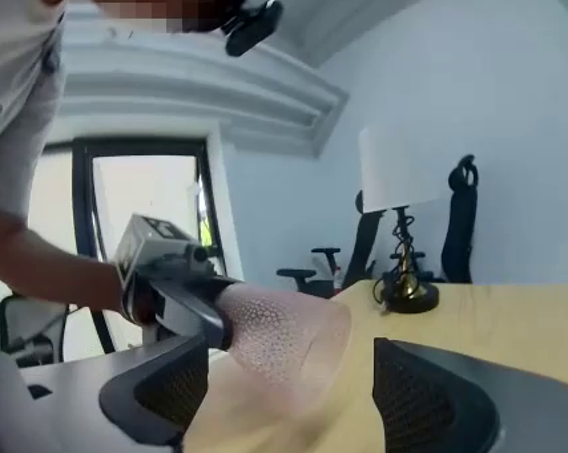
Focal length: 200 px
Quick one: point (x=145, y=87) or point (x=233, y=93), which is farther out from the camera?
point (x=233, y=93)
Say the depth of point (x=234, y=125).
about 1.44 meters
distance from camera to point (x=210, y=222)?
about 1.48 meters
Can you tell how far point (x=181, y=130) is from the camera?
about 1.30 meters
